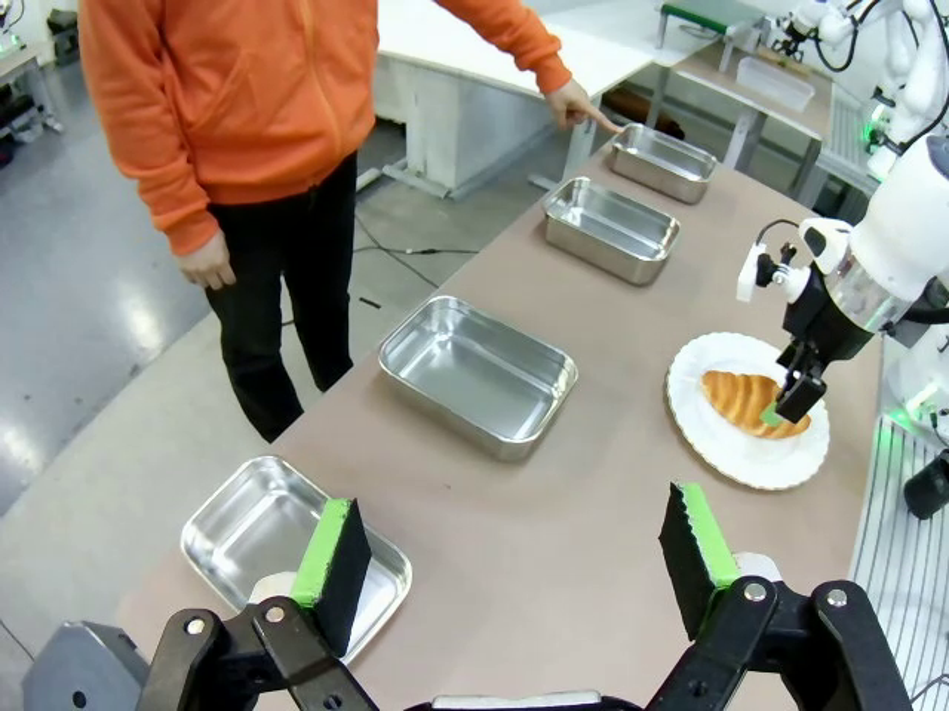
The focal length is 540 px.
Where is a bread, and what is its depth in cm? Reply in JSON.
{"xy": [739, 399], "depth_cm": 56.2}
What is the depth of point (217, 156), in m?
0.623
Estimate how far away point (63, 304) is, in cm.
174.6
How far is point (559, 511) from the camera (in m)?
0.498
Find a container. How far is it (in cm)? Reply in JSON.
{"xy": [617, 221], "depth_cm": 78.0}
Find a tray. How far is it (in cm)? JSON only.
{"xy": [485, 378], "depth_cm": 58.2}
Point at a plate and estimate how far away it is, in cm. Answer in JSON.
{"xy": [773, 465], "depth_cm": 52.9}
